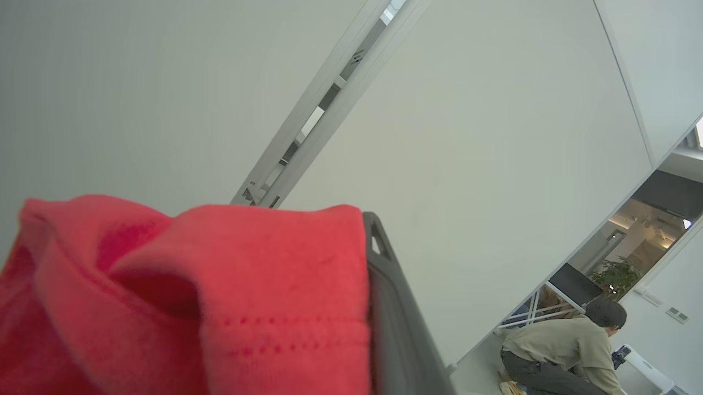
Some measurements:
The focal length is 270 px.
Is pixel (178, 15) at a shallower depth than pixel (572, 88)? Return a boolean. True
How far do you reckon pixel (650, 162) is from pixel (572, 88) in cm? Approximately 52.6 cm.
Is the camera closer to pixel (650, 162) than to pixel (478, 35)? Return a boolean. False
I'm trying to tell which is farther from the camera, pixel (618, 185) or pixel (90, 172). Pixel (618, 185) is more distant.
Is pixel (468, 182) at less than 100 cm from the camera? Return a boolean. True
